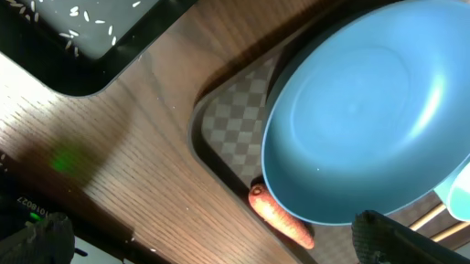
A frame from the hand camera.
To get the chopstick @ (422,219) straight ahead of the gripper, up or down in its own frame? It's down in the gripper's frame.
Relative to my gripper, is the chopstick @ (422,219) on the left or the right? Easy: right.
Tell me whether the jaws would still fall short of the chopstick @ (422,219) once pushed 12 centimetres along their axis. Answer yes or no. Yes.
